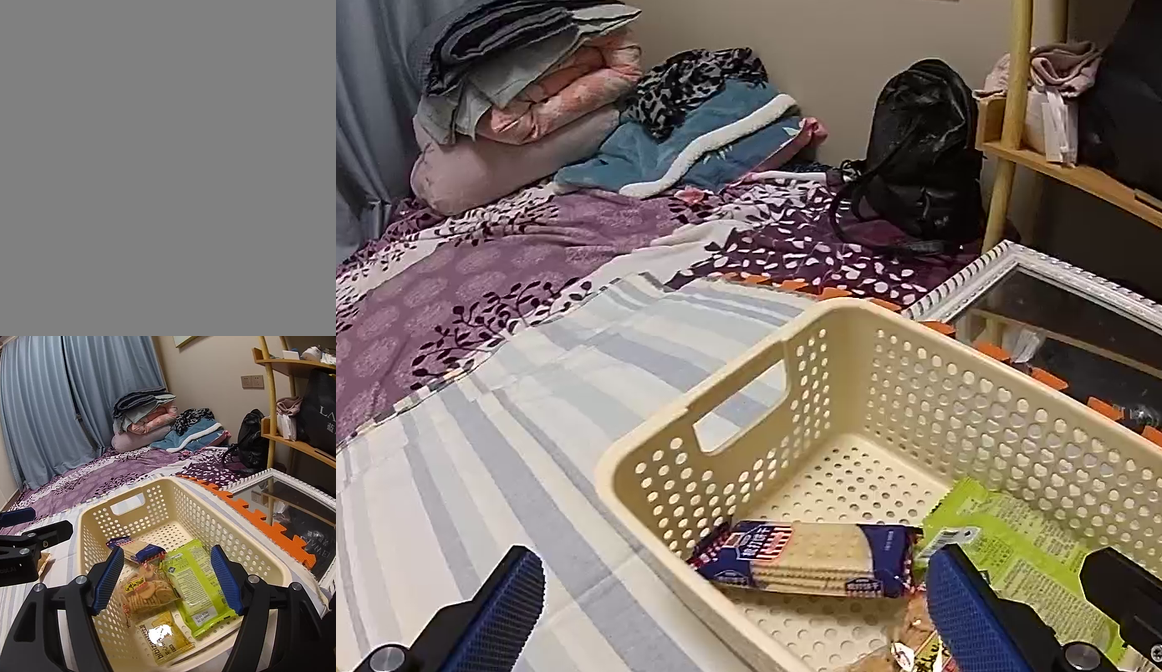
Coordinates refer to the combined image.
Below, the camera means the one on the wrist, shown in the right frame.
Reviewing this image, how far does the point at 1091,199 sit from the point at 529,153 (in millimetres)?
1234

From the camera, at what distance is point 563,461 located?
36.8 cm

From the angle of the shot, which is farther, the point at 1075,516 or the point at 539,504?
the point at 539,504

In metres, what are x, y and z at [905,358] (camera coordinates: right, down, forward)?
(0.094, 0.012, 0.299)

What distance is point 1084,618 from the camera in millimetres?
184

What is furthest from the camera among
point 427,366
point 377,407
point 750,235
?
point 750,235

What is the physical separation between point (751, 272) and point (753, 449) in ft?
1.659

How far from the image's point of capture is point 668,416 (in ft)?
0.792

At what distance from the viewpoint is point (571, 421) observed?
1.344ft

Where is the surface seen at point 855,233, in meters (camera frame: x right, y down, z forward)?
(0.181, -0.178, 0.858)

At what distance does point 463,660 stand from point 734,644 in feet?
0.607

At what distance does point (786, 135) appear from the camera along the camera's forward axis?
45.26 inches

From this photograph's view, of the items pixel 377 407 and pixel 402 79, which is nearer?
pixel 377 407

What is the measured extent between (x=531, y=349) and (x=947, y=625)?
63.3 centimetres

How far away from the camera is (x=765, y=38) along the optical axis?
1136 millimetres

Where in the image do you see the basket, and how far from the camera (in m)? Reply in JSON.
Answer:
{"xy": [820, 332], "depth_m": 0.304}

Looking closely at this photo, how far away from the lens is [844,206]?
0.970 metres

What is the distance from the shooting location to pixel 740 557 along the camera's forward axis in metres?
0.245
